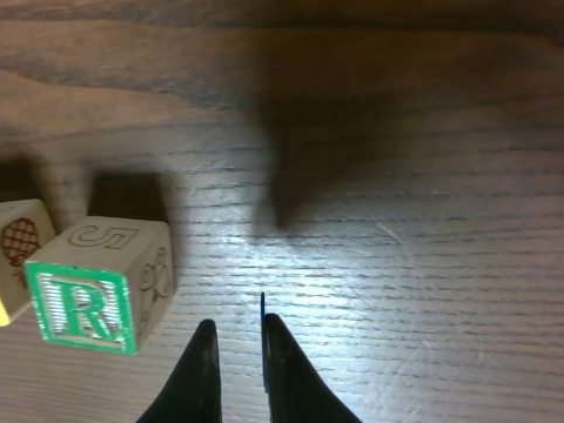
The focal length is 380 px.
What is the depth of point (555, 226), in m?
0.095
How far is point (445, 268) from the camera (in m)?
0.105
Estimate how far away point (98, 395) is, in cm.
16.2
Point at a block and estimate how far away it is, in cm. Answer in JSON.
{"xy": [99, 272], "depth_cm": 9.6}
